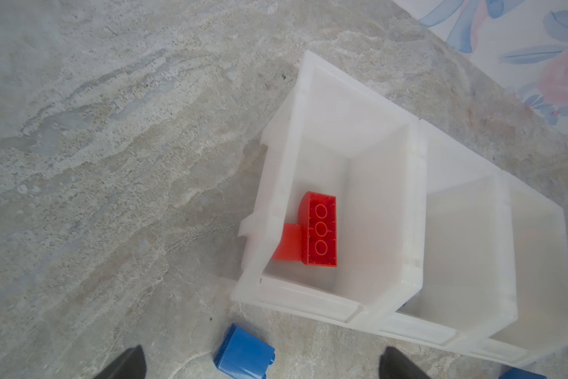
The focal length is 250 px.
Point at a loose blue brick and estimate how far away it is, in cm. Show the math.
Location: (244, 358)
Edge pixels: (221, 343), (266, 369)
Span in pixels = sqrt((266 - 221)^2 + (369 - 343)^2) = 52 px
True span ≈ 4.0 cm
Depth = focal length * true span / span in pixels = 250 * 4.0 / 52 = 19.2 cm
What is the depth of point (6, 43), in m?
0.184
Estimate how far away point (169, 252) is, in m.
0.199
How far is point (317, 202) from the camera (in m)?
0.237
